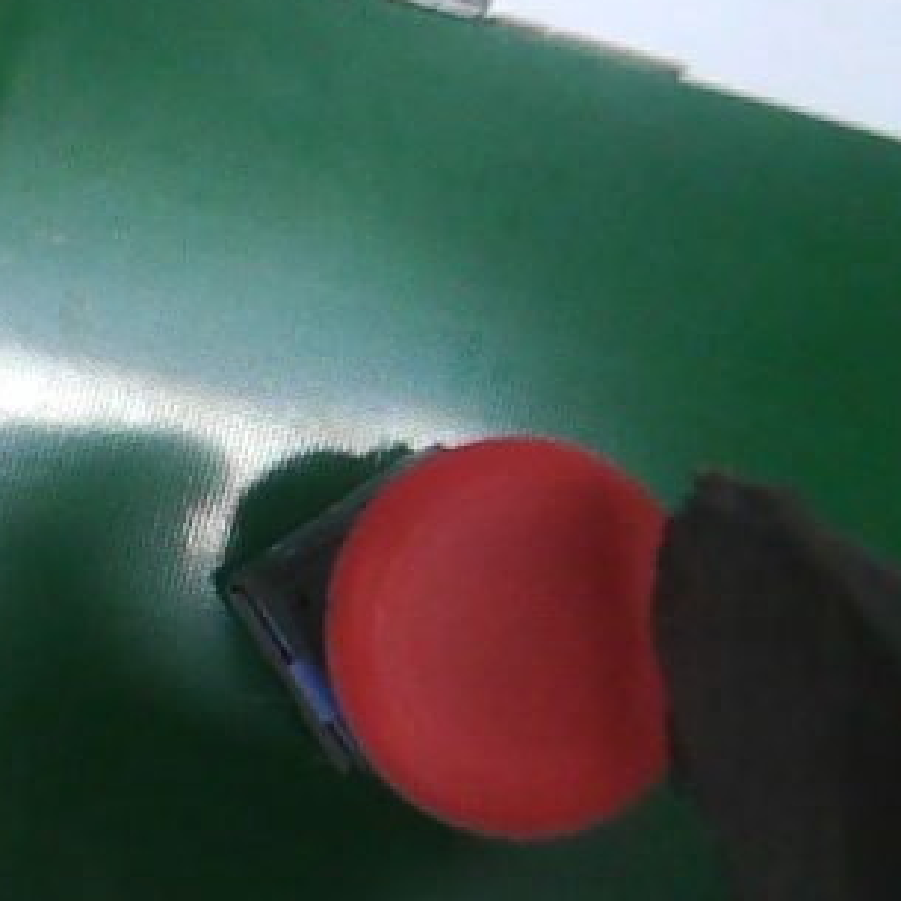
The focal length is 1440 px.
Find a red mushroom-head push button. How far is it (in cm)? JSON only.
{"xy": [500, 636], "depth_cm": 14.7}
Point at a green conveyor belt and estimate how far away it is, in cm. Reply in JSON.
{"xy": [193, 282], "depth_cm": 21.9}
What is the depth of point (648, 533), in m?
0.15
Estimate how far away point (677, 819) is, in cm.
21.3
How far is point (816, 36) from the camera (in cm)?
30.7
